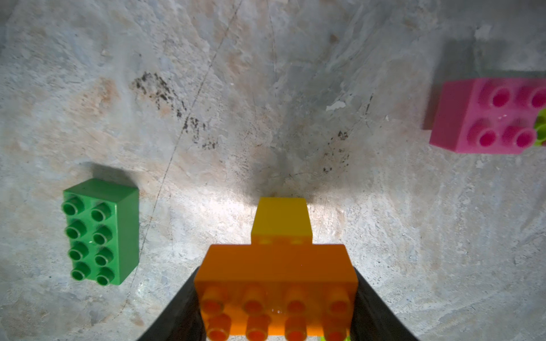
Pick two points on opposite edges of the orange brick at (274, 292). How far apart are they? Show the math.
True span: about 6.1 cm
Edge pixels: (197, 292), (355, 292)
Span in the image = 355 - 197 = 158 px
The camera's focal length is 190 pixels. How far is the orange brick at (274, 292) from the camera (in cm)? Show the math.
Depth = focal length * true span / span in the image = 190 * 6.1 / 158 = 7.3 cm
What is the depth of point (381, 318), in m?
0.063
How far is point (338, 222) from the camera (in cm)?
13.9
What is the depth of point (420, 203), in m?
0.135
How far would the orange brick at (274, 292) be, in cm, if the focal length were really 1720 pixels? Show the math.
Depth = focal length * true span / span in the image = 1720 * 6.1 / 158 = 66.4 cm
